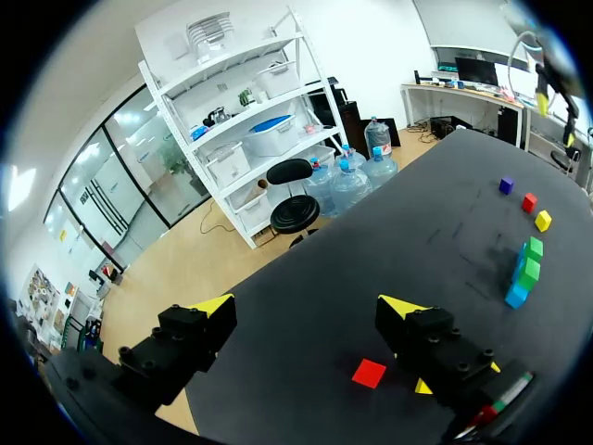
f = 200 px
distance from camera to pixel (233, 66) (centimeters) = 118.9
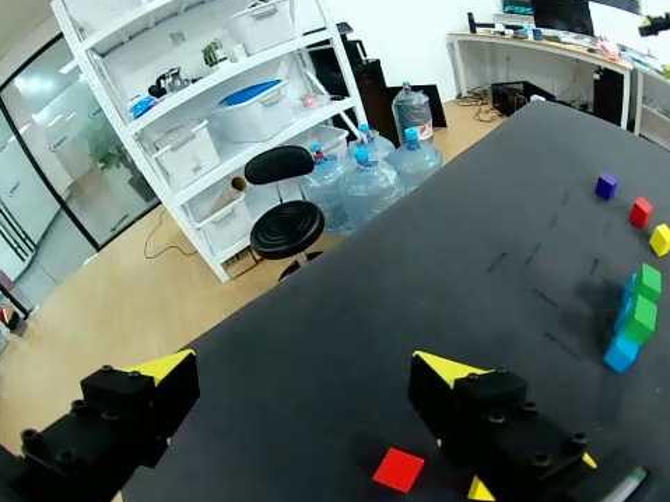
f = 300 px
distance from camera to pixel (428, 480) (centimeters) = 18.1
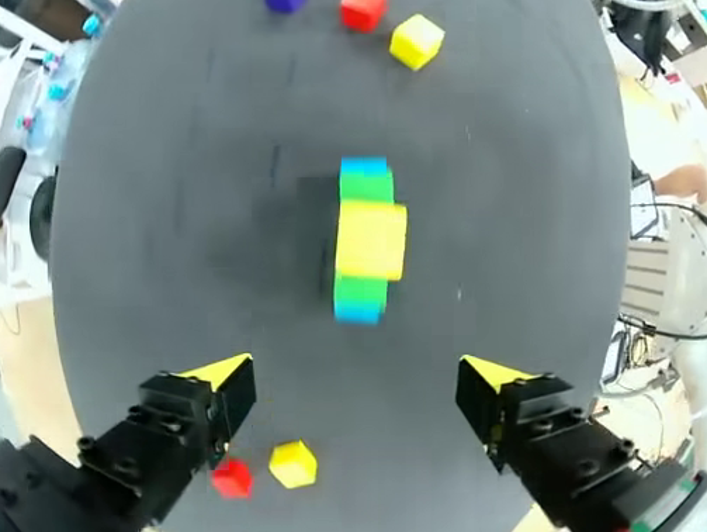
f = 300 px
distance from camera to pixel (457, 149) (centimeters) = 21.7
